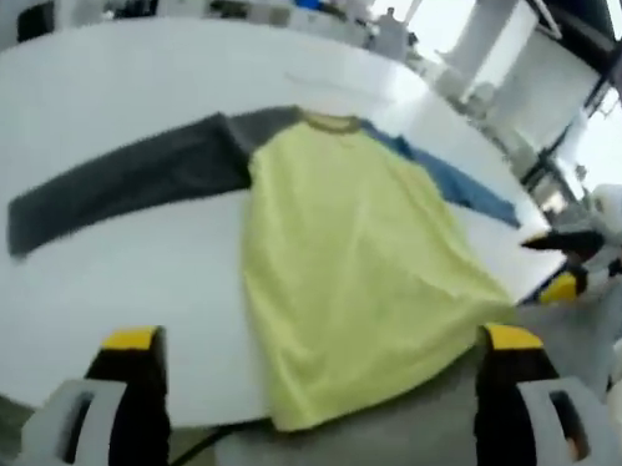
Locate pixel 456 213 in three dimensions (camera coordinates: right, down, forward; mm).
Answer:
(250, -31, 407)

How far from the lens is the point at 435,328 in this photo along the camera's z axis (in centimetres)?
24.7

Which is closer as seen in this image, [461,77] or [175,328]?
[175,328]

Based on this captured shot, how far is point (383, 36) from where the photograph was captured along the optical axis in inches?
76.97

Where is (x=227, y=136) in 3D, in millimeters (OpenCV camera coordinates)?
(-111, -126, 322)

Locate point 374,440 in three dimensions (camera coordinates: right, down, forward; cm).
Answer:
(5.1, 17.6, 16.9)

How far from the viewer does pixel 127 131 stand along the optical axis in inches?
10.78

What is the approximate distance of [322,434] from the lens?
0.16 m

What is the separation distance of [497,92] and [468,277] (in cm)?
489.5

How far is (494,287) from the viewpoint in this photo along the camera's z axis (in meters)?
0.29

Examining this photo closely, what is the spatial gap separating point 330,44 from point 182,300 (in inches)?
42.53

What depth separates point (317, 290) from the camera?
238 millimetres

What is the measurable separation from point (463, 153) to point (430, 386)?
0.60 m

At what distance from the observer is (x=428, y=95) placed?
86.0 cm

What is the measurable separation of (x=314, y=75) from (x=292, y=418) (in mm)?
666

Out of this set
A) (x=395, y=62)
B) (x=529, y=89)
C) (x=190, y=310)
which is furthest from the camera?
(x=529, y=89)

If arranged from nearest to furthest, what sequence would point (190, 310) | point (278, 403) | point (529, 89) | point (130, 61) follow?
point (278, 403) < point (190, 310) < point (130, 61) < point (529, 89)

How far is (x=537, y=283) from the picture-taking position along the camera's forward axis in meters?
0.38

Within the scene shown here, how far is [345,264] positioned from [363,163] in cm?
18.7

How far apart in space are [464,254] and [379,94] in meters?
0.52

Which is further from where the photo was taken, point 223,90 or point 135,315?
point 223,90

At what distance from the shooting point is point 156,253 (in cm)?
20.7
